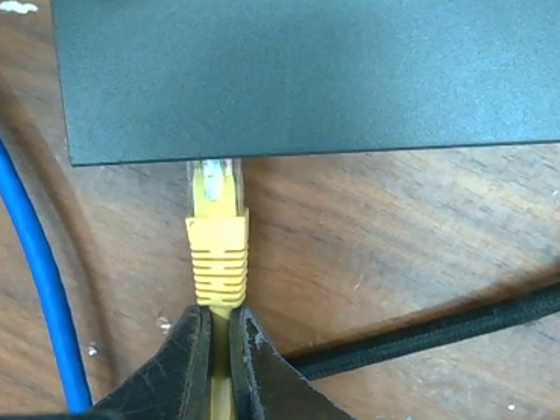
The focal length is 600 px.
the depth at the spot at pixel <58, 117>? Answer in a sentence.

The camera is 14 cm from the spot at pixel <58, 117>.

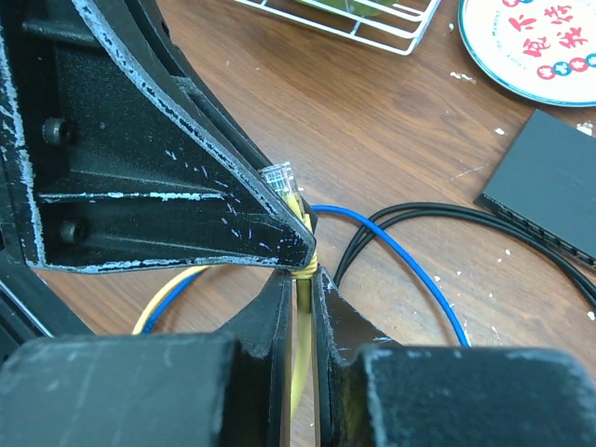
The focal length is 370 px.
the depth at the spot at pixel <567, 397>? Answer in a sentence.

The camera is 3 cm from the spot at pixel <567, 397>.

